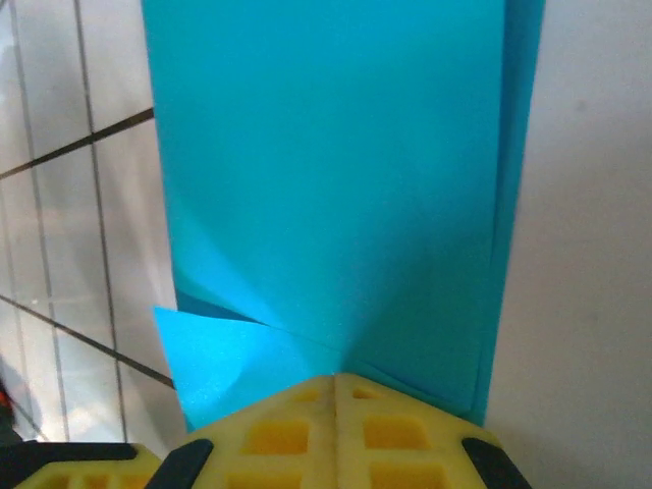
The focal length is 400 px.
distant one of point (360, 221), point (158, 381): Point (158, 381).
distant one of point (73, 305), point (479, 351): Point (73, 305).
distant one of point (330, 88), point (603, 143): Point (330, 88).
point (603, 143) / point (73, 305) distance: 25.0 centimetres.
